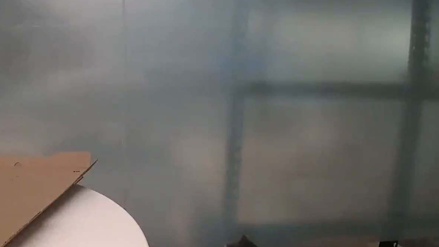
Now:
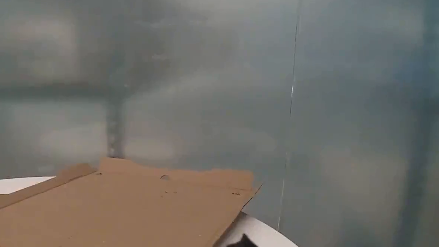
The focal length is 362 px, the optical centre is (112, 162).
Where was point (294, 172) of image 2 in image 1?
[134, 153]
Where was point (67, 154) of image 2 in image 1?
out of view
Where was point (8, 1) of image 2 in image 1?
out of view
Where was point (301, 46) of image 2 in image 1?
[130, 44]
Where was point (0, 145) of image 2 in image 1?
out of view
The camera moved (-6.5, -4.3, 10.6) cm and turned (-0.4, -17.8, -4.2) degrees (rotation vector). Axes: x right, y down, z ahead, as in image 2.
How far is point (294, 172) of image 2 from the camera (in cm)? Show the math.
In image 1: (134, 153)
Lens distortion: too large to triangulate
Estimated depth ≈ 83.9 cm
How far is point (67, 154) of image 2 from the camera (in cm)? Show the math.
In image 1: out of view, so can't triangulate
Estimated depth ≈ 103.2 cm
